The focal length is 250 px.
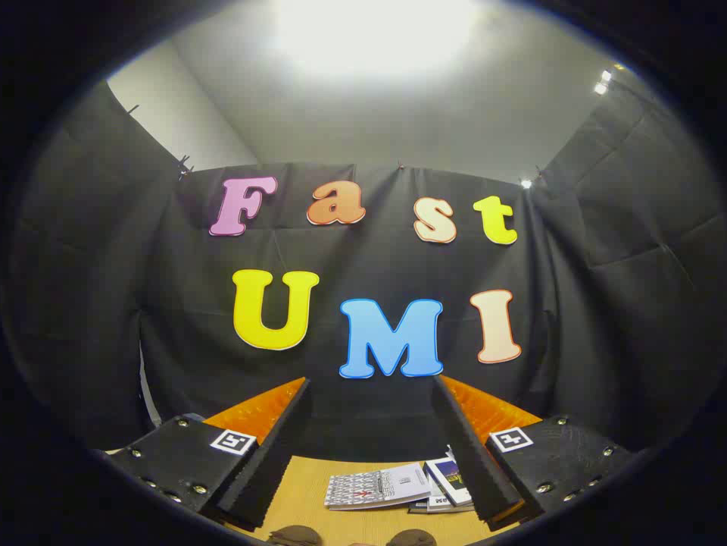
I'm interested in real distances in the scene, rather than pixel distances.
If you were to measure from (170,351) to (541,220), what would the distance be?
6.060 ft

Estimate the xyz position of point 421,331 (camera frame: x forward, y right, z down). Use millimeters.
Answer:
(817, 199, 228)

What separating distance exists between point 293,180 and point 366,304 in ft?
2.552

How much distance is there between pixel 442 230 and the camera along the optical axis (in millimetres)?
1012

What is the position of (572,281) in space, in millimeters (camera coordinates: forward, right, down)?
(719, 815, 28)

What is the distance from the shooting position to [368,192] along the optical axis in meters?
1.101

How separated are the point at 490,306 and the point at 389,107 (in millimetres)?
2295

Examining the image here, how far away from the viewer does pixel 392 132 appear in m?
2.226

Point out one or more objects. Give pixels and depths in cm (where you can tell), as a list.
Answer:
- light wooden tabletop [305,493]
- black cloth booth wall [366,409]: 71.7 cm

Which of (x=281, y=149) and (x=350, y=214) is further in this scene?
(x=281, y=149)

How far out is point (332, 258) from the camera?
94.0 cm

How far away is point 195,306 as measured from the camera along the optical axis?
83.7 cm

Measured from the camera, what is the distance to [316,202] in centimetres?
105.9

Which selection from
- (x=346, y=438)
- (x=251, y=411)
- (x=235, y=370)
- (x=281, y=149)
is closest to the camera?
(x=251, y=411)

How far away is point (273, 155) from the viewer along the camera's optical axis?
2.605 m

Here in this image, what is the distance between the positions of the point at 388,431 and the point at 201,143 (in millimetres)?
2650

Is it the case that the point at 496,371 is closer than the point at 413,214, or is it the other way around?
the point at 496,371

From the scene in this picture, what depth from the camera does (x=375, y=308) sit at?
0.851 m
